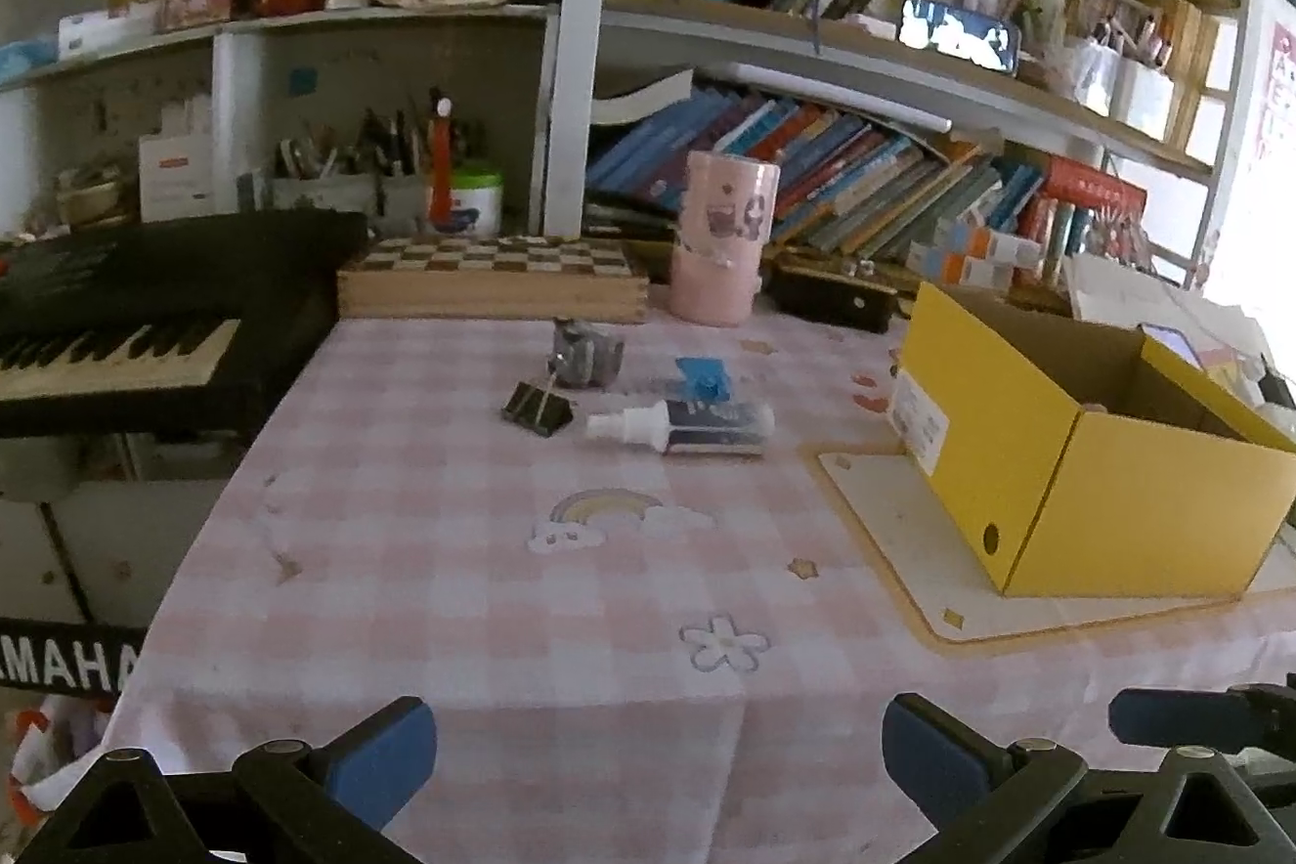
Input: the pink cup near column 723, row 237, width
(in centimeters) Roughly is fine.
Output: 8 centimeters
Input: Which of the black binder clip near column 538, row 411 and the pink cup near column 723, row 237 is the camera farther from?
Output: The pink cup
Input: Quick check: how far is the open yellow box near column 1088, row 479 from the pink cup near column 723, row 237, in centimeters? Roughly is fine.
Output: 42 centimeters
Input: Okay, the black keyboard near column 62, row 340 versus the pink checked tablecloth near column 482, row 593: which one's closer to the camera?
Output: The pink checked tablecloth
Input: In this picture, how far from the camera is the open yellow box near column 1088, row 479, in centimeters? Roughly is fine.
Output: 33 centimeters
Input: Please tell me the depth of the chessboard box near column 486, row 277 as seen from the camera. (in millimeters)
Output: 608 millimeters
